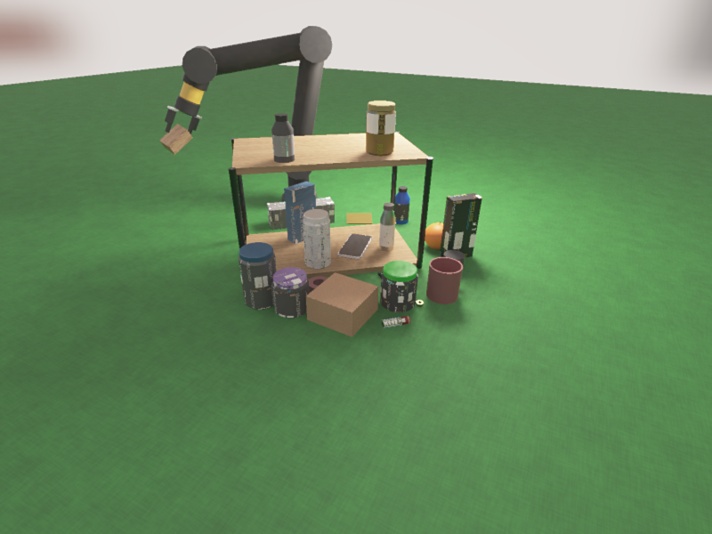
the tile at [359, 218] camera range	1529mm
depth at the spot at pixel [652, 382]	862mm
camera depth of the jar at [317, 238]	1141mm
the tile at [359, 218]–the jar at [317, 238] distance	416mm
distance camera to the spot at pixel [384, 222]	1249mm
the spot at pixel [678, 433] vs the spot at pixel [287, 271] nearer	The spot at pixel [678, 433]
